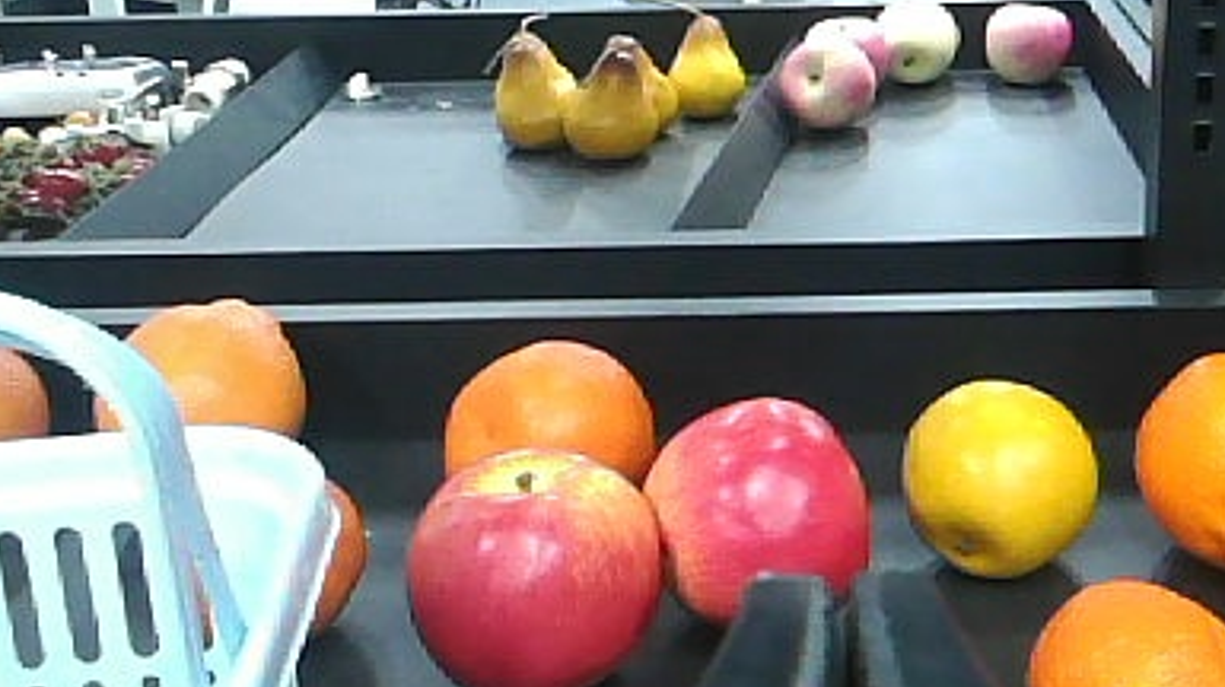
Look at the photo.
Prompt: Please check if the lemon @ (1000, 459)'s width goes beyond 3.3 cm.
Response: Yes.

